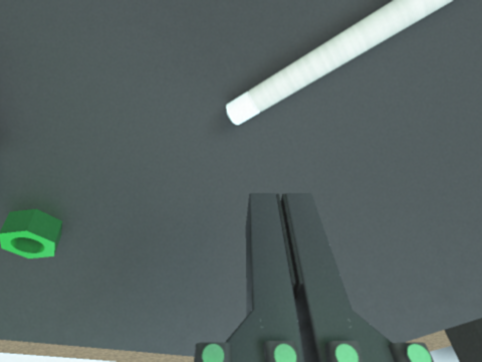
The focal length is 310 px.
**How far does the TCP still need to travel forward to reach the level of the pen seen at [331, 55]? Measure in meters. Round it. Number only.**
0.05

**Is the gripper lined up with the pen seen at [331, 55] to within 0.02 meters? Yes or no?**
no

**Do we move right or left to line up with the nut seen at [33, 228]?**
left

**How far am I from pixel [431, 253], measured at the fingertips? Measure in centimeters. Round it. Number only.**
23

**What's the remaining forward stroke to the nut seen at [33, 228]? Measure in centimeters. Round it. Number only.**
5

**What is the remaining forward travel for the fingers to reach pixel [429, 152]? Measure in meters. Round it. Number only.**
0.06

